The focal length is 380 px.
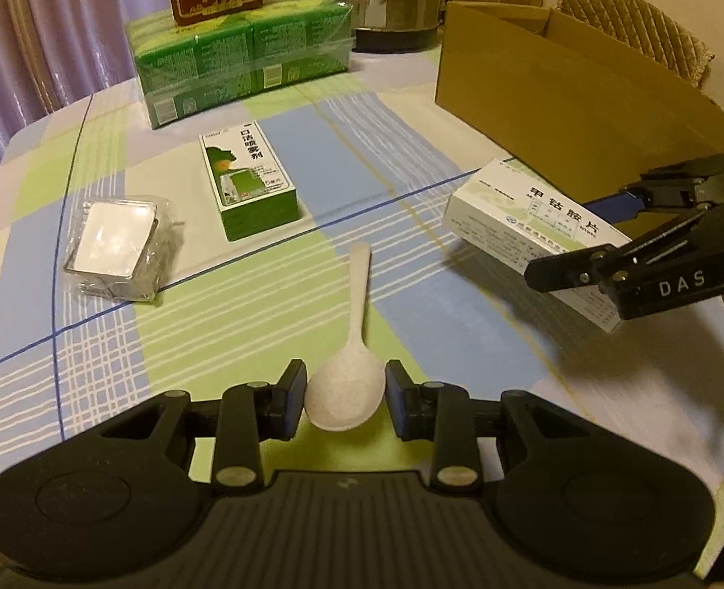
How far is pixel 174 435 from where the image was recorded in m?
0.074

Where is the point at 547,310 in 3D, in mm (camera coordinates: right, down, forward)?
(127, 12, 237)

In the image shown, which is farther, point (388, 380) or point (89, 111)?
point (89, 111)

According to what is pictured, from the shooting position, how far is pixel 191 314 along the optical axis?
225 millimetres

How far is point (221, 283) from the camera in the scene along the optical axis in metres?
0.241

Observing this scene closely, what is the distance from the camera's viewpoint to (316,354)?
0.705ft

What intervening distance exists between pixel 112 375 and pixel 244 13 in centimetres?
41.1

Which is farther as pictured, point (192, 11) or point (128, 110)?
point (128, 110)

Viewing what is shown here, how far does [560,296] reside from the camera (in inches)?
7.23

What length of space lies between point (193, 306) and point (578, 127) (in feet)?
1.086

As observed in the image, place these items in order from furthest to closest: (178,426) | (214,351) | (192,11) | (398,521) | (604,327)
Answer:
1. (192,11)
2. (214,351)
3. (604,327)
4. (178,426)
5. (398,521)

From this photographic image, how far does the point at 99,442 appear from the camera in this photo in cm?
6.0

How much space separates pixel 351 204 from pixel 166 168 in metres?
0.184

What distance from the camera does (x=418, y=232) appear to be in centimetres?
27.4

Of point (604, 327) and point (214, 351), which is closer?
point (604, 327)

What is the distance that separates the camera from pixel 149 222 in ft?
0.740

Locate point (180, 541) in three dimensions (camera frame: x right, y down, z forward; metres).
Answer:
(-0.026, 0.037, 0.043)

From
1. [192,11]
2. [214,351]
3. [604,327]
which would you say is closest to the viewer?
[604,327]

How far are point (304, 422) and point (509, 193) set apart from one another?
0.174m

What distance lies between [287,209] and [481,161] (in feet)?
0.635

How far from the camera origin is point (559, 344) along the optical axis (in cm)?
22.2

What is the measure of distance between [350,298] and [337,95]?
0.924ft

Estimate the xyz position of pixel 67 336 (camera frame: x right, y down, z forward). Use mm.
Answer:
(-207, 33, 205)
